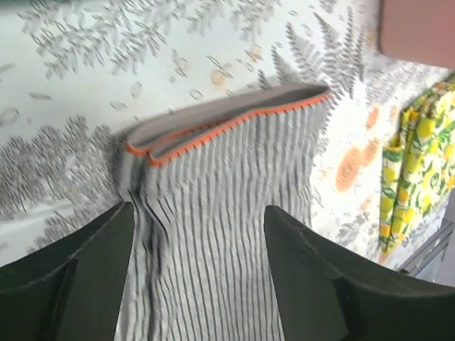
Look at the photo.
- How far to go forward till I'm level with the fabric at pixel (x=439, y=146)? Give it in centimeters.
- 23.3 cm
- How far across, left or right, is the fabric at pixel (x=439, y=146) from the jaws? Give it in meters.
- 0.304 m right
